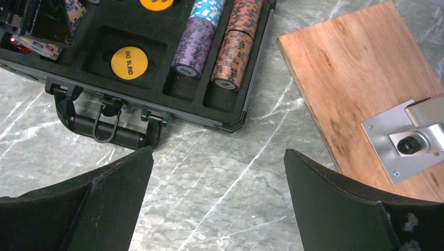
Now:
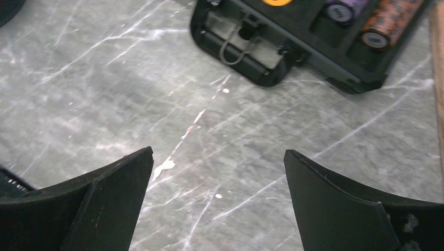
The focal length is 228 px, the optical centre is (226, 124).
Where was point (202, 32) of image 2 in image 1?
[72, 119]
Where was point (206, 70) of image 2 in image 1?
[89, 152]
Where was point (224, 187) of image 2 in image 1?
out of view
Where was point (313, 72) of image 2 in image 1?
[193, 123]
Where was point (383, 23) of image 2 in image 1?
[221, 70]
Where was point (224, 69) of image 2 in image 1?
[107, 146]
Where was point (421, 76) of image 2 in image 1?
[291, 97]
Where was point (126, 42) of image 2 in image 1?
[1, 148]
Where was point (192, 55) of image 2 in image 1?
[72, 141]
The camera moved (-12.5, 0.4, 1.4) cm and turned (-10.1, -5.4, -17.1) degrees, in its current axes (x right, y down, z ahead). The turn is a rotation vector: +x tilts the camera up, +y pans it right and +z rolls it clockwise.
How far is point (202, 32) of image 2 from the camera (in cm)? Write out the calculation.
Match in image 1: (72, 119)
Lens distortion: small
With the camera's turn undone = (72, 119) rotated by (10.1, 5.4, 17.1) degrees = (110, 39)
Shift in x = 110 - 202 = -92 px
Pixels from centre = 110 - 226 = -116 px
Depth = (focal length * move right - pixels from centre * move ahead) / shift = (228 * (-12.5) - (-116) * 1.4) / (-92) = (-2850 - (-162.4)) / (-92) = -2687.6 / (-92) = 29.2 cm
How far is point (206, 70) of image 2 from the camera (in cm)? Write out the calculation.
Match in image 1: (89, 152)
Lens distortion: small
With the camera's turn undone = (89, 152) rotated by (10.1, 5.4, 17.1) degrees = (119, 75)
Shift in x = 119 - 206 = -87 px
Pixels from centre = 119 - 226 = -107 px
Depth = (focal length * move right - pixels from centre * move ahead) / shift = (228 * (-12.5) - (-107) * 1.4) / (-87) = (-2850 - (-149.8)) / (-87) = -2700.2 / (-87) = 31.0 cm
